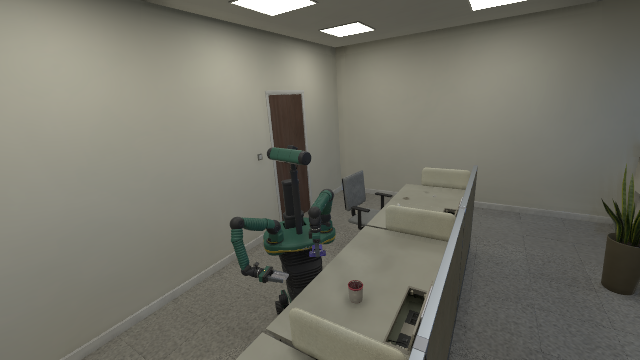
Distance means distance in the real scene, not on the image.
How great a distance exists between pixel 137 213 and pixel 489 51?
4.848 meters

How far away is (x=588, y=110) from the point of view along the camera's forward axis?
3608 mm

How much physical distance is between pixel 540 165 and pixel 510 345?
117.56 inches

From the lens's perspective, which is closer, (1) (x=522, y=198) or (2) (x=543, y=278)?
(2) (x=543, y=278)

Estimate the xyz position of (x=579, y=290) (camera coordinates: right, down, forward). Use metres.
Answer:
(2.457, 1.046, 2.623)

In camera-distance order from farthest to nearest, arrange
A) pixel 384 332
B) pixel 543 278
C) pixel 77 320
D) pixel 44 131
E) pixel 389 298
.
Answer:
pixel 543 278
pixel 77 320
pixel 44 131
pixel 389 298
pixel 384 332

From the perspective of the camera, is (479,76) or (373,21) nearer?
(373,21)

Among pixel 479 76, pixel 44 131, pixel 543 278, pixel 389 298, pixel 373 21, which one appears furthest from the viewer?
pixel 479 76

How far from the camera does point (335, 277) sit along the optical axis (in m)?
1.841

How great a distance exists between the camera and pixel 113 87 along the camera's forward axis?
89.04 inches

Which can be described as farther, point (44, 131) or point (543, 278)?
point (543, 278)

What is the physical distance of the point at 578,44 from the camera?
349.3 cm

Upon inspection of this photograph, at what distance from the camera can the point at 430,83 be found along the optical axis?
4493 millimetres

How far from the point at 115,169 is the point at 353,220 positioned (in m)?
2.434

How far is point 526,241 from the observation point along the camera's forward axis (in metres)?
3.504

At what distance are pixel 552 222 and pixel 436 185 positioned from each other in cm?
199.2

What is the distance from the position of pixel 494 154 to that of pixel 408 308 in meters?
3.614

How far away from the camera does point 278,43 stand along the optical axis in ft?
12.670

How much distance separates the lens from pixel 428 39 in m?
4.340

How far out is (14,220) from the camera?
6.093ft

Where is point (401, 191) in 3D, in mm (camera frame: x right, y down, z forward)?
(994, 140, 3378)

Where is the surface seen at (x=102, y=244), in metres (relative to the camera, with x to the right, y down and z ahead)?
(-1.806, 0.536, 2.301)

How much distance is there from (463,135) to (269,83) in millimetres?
3124
